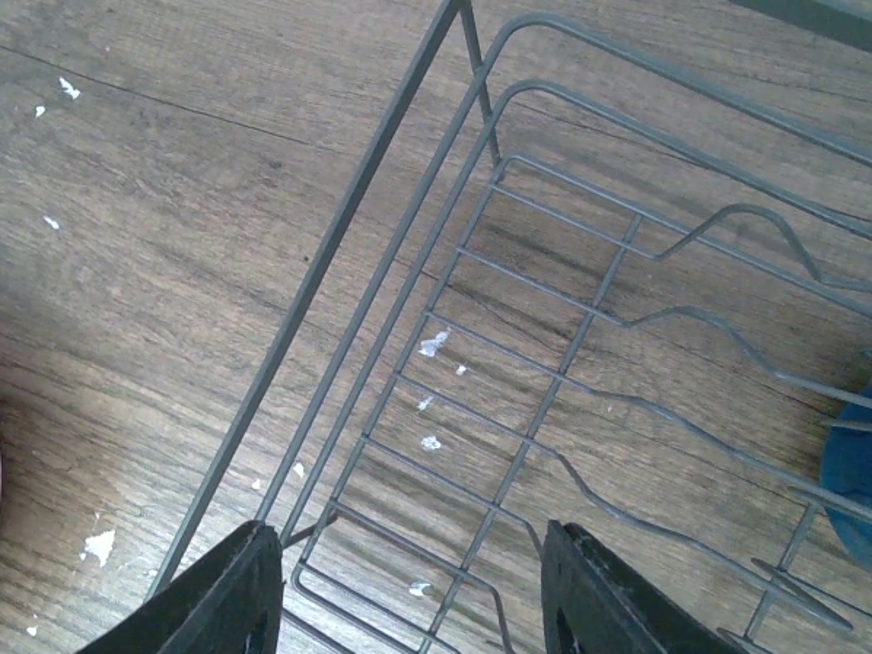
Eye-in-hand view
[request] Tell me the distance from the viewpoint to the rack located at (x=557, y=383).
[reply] The estimated depth of the rack located at (x=557, y=383) from the camera is 23.3 cm.
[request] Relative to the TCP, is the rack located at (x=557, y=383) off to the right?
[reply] Yep.
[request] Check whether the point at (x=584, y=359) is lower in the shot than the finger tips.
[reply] Nope.
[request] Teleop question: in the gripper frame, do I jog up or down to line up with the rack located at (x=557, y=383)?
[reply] To aim directly at the rack located at (x=557, y=383), the end effector must shift, in its own frame, down.
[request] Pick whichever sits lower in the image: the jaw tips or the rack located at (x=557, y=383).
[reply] The jaw tips are lower in the image.
